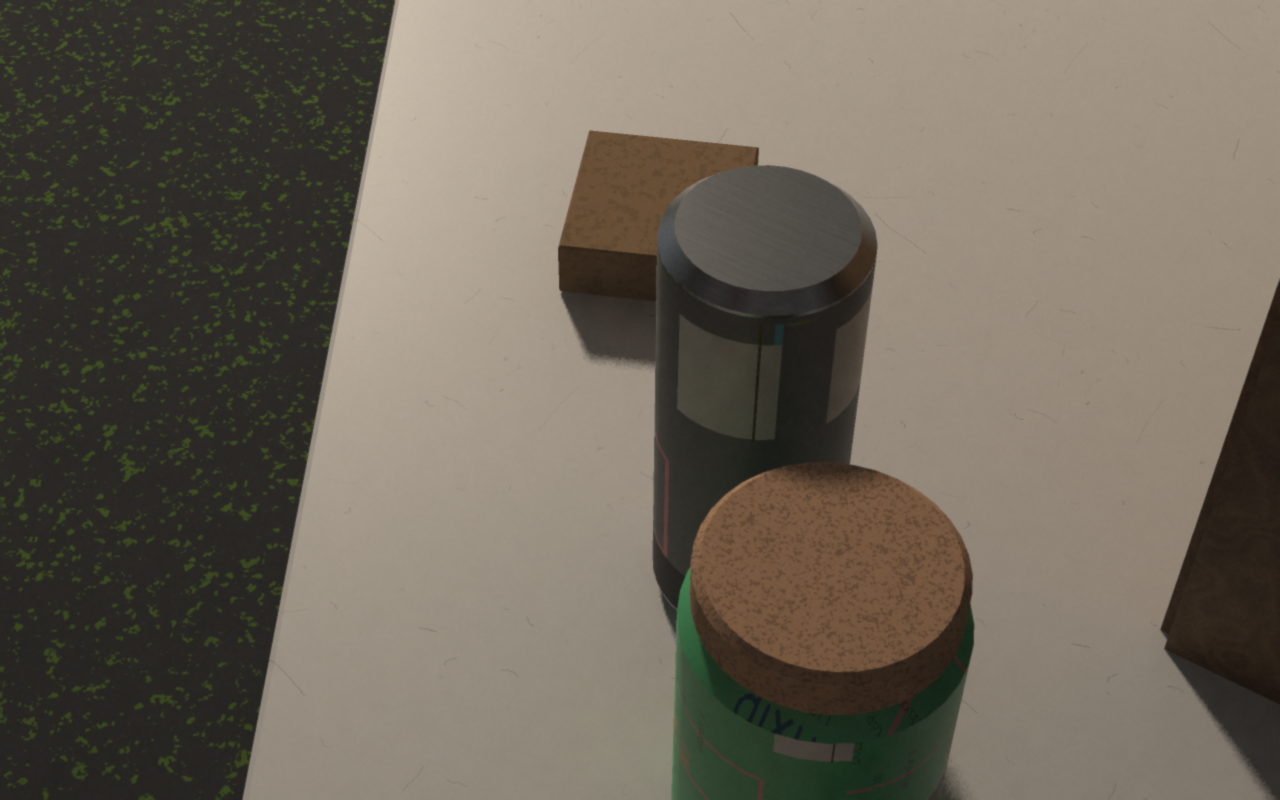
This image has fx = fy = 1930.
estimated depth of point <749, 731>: 41.9 cm
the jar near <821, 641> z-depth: 40.7 cm
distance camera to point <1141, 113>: 70.5 cm
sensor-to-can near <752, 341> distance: 45.5 cm
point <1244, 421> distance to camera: 47.3 cm
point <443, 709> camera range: 52.8 cm
